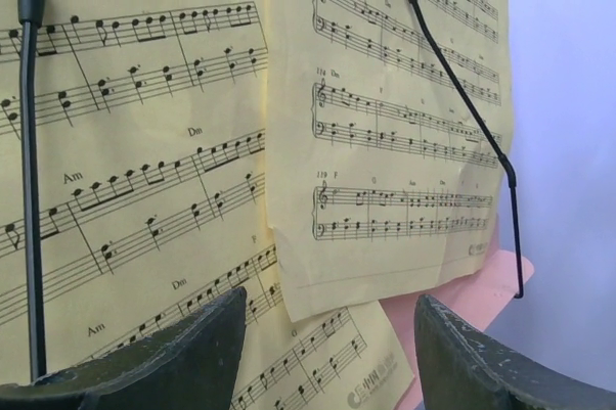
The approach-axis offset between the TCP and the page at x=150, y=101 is 3 cm.
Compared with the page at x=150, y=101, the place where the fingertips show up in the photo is lower.
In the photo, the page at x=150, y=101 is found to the left of the gripper.
